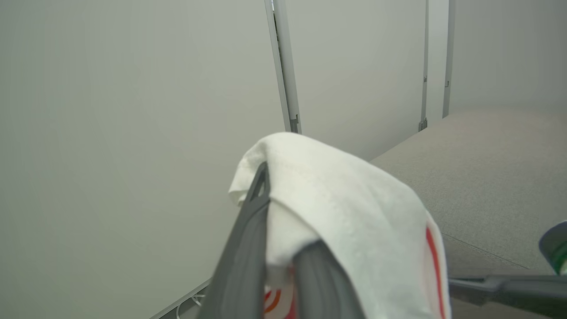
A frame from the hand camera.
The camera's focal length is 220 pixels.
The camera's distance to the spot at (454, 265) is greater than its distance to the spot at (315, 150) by 29 cm.
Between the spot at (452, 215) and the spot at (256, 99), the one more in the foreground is the spot at (452, 215).
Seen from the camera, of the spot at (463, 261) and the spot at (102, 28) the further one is the spot at (102, 28).
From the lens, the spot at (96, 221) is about 49 cm away.
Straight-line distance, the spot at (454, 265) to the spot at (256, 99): 62 cm.
